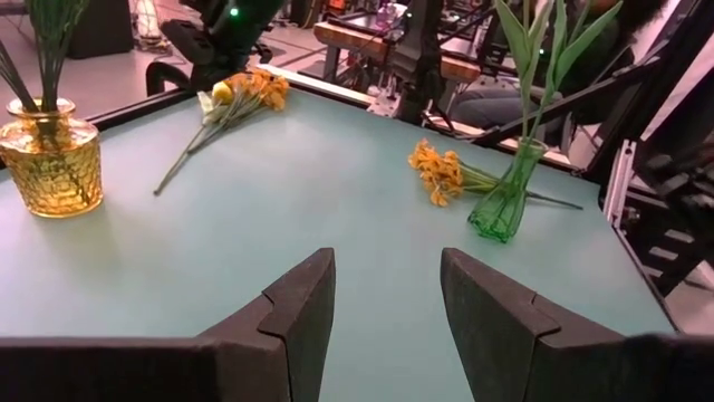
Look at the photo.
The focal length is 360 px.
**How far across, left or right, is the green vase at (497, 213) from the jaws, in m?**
Right by 0.167 metres.

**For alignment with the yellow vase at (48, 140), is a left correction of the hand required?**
Yes.

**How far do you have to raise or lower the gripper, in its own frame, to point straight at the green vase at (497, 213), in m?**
Down by 0.116 metres.

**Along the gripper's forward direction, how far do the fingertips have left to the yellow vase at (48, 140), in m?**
Roughly 0.216 metres.

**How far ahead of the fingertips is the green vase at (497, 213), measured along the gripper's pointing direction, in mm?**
Roughly 340 millimetres.

